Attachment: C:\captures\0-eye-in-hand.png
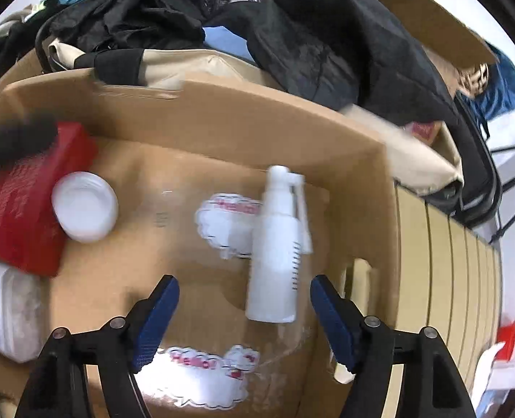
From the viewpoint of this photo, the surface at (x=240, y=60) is 184 millimetres away.
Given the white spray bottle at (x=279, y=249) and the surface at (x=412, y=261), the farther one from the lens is the surface at (x=412, y=261).
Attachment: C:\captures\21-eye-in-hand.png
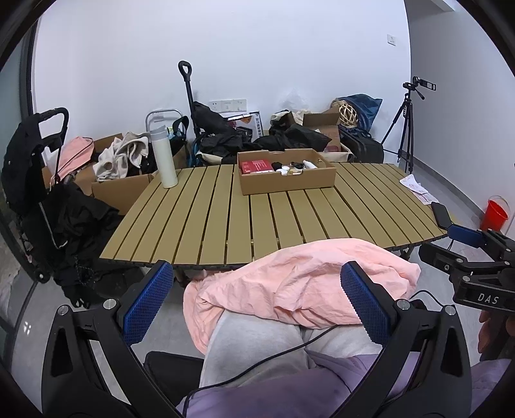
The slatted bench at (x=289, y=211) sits 518 millimetres from the camera.
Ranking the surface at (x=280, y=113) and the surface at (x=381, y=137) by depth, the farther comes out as the surface at (x=381, y=137).
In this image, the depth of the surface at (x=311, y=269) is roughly 243 millimetres.
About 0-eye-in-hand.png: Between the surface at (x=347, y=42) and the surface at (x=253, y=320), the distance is 223 millimetres.
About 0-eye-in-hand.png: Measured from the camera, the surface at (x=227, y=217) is 142 millimetres away.
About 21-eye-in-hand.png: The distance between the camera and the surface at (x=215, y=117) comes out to 999 millimetres.
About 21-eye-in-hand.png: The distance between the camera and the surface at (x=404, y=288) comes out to 223 millimetres.
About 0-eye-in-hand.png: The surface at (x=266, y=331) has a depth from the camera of 120 millimetres.
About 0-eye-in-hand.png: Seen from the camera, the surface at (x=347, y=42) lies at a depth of 136 millimetres.
